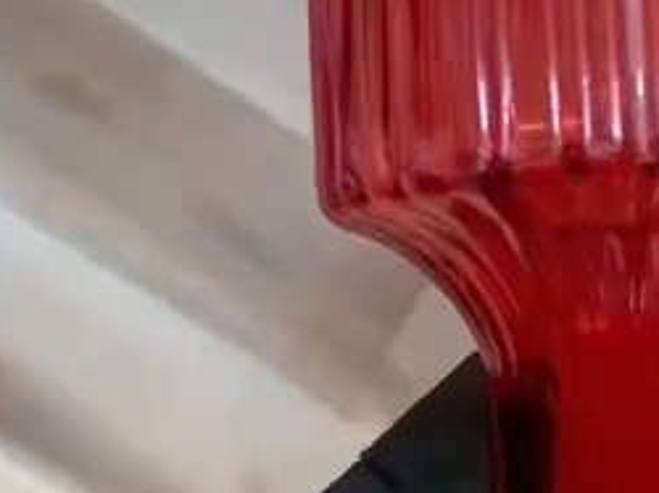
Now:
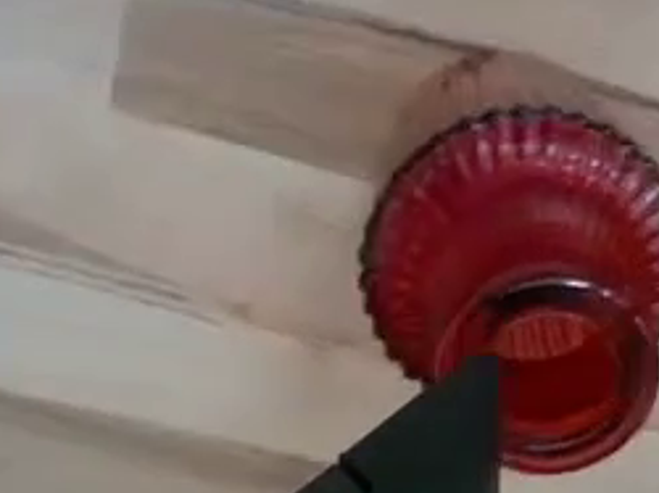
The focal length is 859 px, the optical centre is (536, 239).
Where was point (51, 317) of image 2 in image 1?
out of view
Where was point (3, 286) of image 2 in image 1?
out of view
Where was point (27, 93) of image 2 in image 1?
out of view
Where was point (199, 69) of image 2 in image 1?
out of view
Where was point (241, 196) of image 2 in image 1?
out of view
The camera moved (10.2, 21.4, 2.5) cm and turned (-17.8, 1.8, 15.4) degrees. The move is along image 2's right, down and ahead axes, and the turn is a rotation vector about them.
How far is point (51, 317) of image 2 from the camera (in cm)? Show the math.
In image 1: out of view, so can't triangulate
Depth by eye: about 23.7 cm
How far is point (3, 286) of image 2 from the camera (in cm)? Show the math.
In image 1: out of view, so can't triangulate
Depth by eye: about 23.3 cm
